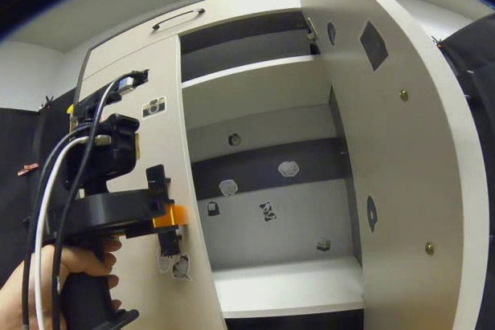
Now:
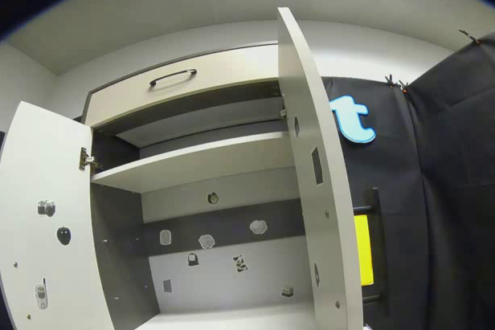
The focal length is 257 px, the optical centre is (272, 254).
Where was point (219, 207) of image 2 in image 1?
[242, 149]
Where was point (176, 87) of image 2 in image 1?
[182, 25]
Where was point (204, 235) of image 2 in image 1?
[225, 180]
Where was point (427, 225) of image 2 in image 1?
hidden
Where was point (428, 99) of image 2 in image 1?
[466, 55]
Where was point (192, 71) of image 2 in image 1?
[199, 11]
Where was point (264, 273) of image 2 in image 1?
[295, 223]
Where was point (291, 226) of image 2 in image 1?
[326, 167]
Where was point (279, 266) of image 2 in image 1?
[312, 214]
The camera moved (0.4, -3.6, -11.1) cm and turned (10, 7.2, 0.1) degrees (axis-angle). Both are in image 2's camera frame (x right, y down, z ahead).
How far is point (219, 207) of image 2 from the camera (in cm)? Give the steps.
Same point in image 1: (242, 149)
Lens distortion: too large to triangulate
Depth by eye ≈ 75.2 cm
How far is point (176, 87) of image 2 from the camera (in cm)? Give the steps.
Same point in image 1: (182, 25)
Lens distortion: too large to triangulate
Depth by eye ≈ 44.8 cm
